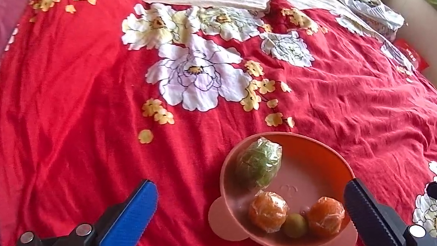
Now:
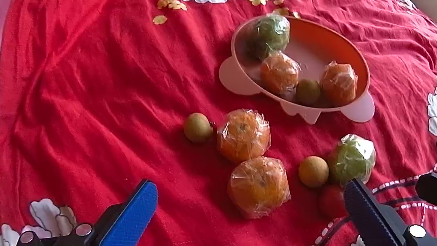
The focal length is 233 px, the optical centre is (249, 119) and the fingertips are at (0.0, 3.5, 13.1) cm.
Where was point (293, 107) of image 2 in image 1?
out of view
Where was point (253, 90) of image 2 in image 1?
[241, 236]
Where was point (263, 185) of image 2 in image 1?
out of view
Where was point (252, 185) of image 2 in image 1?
out of view
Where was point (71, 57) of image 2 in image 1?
[60, 173]
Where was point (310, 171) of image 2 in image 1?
out of view
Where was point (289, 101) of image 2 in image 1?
[274, 245]
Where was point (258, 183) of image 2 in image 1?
out of view
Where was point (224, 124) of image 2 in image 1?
out of view
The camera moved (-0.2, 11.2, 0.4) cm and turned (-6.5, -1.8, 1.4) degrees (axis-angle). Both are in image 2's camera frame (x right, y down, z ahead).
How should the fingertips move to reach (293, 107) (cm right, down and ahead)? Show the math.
Same point in image 1: out of view, so can't triangulate
Estimated depth ~ 20.2 cm
Right of the camera = (x - centre x) * depth / focal length = (293 - 249) * 20.2 / 233 = 3.8 cm
Down from the camera = (y - centre y) * depth / focal length = (107 - 119) * 20.2 / 233 = -1.0 cm
From the fingertips = (right, down, depth) - fingertips = (3.8, -1.0, 20.2) - (0.0, 3.5, 13.1) = (3.8, -4.5, 7.1) cm
Is that point where the fingertips would close? no
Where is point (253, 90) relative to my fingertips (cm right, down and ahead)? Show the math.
Same point in image 1: (241, 236)
Lens distortion: too large to triangulate
Estimated depth ~ 20.6 cm
Right of the camera = (x - centre x) * depth / focal length = (253 - 249) * 20.6 / 233 = 0.4 cm
Down from the camera = (y - centre y) * depth / focal length = (90 - 119) * 20.6 / 233 = -2.6 cm
From the fingertips = (right, down, depth) - fingertips = (0.4, -2.6, 20.6) - (0.0, 3.5, 13.1) = (0.4, -6.1, 7.5) cm
Is that point where the fingertips would close? no
